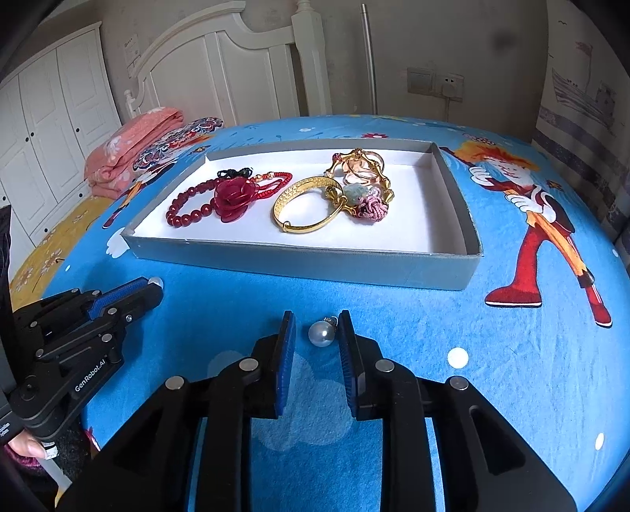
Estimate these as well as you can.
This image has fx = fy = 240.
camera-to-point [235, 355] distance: 12.5 cm
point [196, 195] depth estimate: 26.0 cm
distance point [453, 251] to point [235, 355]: 15.5 cm
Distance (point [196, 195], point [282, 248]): 19.2 cm
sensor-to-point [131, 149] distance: 77.5 cm
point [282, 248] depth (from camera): 13.5 cm
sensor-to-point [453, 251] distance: 14.9 cm
